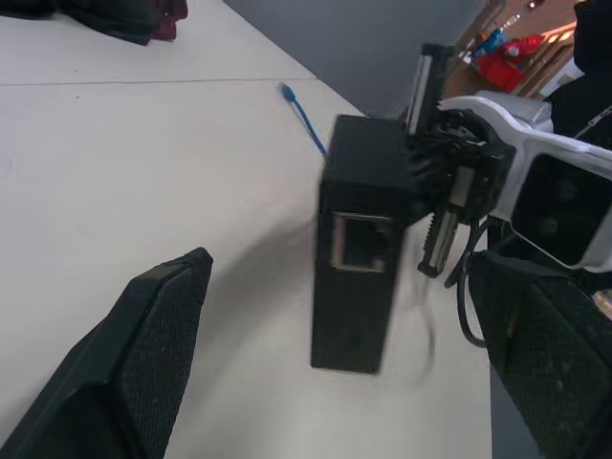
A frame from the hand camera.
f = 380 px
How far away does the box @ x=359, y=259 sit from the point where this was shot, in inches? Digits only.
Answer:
4.2
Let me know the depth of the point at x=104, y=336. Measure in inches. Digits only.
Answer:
2.4
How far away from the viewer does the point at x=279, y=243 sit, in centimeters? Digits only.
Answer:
27.8
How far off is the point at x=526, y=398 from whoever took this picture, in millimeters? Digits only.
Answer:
74
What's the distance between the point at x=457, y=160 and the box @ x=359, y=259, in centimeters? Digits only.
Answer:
8.1
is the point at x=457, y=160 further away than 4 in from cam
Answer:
Yep.
